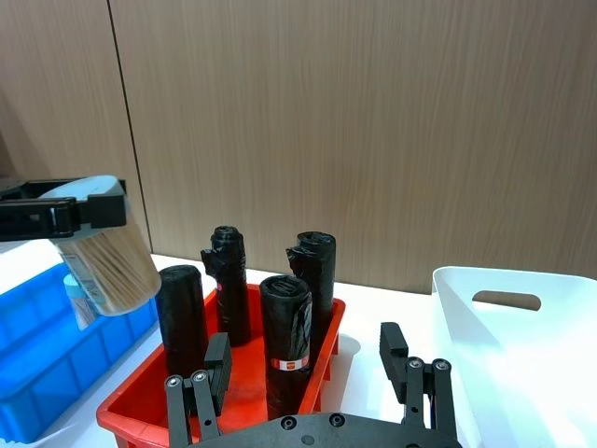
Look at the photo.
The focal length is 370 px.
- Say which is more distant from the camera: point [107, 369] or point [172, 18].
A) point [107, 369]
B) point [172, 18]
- B
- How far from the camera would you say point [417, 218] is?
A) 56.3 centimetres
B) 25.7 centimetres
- A
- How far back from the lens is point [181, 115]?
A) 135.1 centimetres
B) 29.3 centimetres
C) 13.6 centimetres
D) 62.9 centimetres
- D
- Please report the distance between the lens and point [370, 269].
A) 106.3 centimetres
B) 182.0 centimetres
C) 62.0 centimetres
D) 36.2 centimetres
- C
